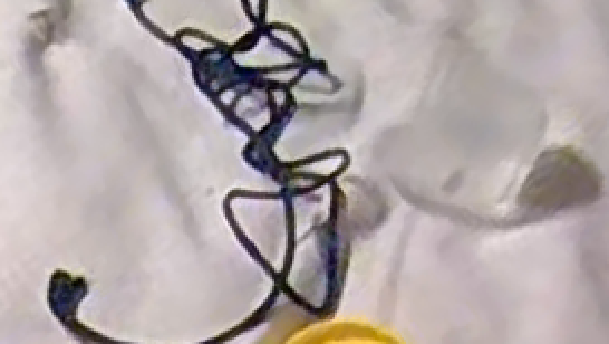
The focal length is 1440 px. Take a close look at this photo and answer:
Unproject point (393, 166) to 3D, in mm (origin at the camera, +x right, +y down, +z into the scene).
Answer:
(35, -2, 563)

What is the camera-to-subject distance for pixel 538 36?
63.6 centimetres

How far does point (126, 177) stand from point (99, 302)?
6.2 centimetres

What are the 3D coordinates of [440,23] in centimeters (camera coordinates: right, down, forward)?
(6.0, -6.6, 63.7)

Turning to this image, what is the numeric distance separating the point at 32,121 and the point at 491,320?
0.200 m

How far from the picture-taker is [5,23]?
2.057 feet

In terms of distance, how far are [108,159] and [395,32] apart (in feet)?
0.486

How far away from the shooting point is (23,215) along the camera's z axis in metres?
0.534

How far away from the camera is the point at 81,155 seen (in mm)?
562

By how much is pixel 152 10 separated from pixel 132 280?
0.173 m

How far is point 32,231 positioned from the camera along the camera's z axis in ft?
1.735

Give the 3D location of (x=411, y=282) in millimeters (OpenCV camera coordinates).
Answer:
(39, 40, 522)

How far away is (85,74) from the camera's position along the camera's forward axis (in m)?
0.609

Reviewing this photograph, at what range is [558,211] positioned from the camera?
0.540 m

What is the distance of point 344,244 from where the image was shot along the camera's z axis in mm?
527

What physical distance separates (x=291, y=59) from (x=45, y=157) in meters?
0.118

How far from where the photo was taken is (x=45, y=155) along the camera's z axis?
1.844 feet

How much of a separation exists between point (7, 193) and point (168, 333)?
91 millimetres
